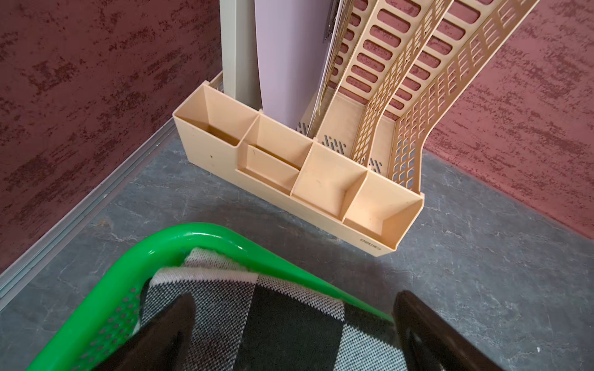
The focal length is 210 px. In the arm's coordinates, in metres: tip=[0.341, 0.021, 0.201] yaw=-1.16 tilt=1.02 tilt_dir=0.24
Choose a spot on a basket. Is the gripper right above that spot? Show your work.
Basket: pixel (100, 325)
Going straight down, the gripper lands at: (268, 307)
Error right in the image ≈ -0.117 m
Error up in the image ≈ -0.010 m
Image right, in the arm's axes = (cos(yaw), sin(yaw)) = (cos(-1.16), sin(-1.16)) = (0.399, -0.917)
Image up, in the arm's axes = (-sin(yaw), cos(yaw)) = (0.917, 0.399)
Move = error right · image right + error up · image up = -0.117 · (0.399, -0.917) + (-0.010) · (0.917, 0.399) = (-0.056, 0.103) m
New position = tip + move = (0.341, 0.021) + (-0.056, 0.103) = (0.285, 0.124) m
Length of the move = √((-0.056)² + 0.103²) = 0.117 m
Lined up (within 0.02 m)? 0.117 ≥ 0.02, so no
